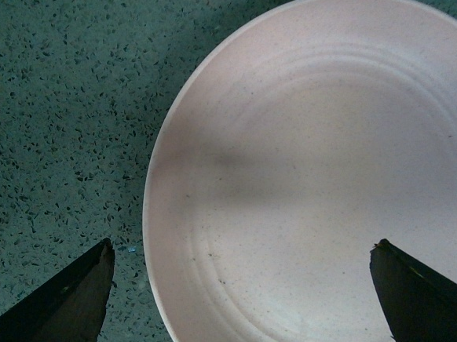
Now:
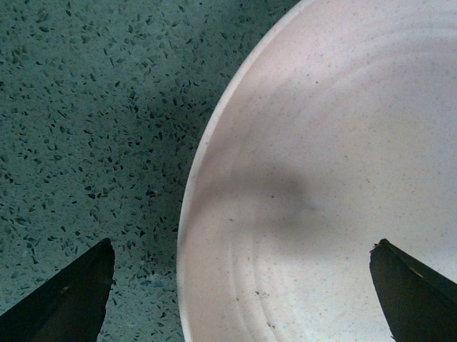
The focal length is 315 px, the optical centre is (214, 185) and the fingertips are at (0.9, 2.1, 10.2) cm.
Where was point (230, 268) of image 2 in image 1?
[188, 234]
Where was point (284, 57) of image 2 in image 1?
[224, 74]
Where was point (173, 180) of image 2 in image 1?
[143, 167]
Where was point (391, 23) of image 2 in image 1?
[305, 50]
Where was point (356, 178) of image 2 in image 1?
[284, 165]
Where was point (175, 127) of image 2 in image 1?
[145, 127]
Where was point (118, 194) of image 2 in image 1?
[100, 178]
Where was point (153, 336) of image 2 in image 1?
[128, 293]
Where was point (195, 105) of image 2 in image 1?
[160, 110]
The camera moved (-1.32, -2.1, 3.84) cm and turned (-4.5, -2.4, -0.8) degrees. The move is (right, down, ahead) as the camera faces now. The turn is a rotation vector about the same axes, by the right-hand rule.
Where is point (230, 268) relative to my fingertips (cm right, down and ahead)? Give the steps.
Match in image 1: (188, 234)
Lens distortion: small
Without the rotation = (188, 234) rotated by (4.5, 2.4, 0.8) degrees = (201, 209)
Disparity in y = 209 - 268 = -59 px
Pixels from centre = 209 - 185 = 24 px
Depth = (focal length * move down - pixels from centre * move ahead) / disparity = (315 * (-2.1) - 24 * 3.84) / (-59) = (-661.5 - 92.16) / (-59) = -753.66 / (-59) = 12.8 cm
Right of the camera = (x - centre x) * depth / focal length = (230 - 214) * 12.8 / 315 = 0.7 cm
Down from the camera = (y - centre y) * depth / focal length = (268 - 185) * 12.8 / 315 = 3.4 cm
From the fingertips = (right, down, depth) - fingertips = (0.7, 3.4, 12.8) - (0.9, 2.1, 10.2) = (-0.2, 1.3, 2.6) cm
Between the fingers? no
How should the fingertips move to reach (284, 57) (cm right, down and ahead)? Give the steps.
Match in image 1: (224, 74)
Lens distortion: small
Without the rotation = (224, 74) rotated by (4.5, 2.4, 0.8) degrees = (240, 45)
Disparity in x = 240 - 284 = -44 px
Pixels from centre = 240 - 214 = 26 px
Depth = (focal length * move right - pixels from centre * move ahead) / disparity = (315 * (-1.32) - 26 * 3.84) / (-44) = (-415.8 - 99.84) / (-44) = -515.64 / (-44) = 11.7 cm
Right of the camera = (x - centre x) * depth / focal length = (284 - 214) * 11.7 / 315 = 2.6 cm
Down from the camera = (y - centre y) * depth / focal length = (57 - 185) * 11.7 / 315 = -4.8 cm
From the fingertips = (right, down, depth) - fingertips = (2.6, -4.8, 11.7) - (0.9, 2.1, 10.2) = (1.7, -6.9, 1.5) cm
Between the fingers? no
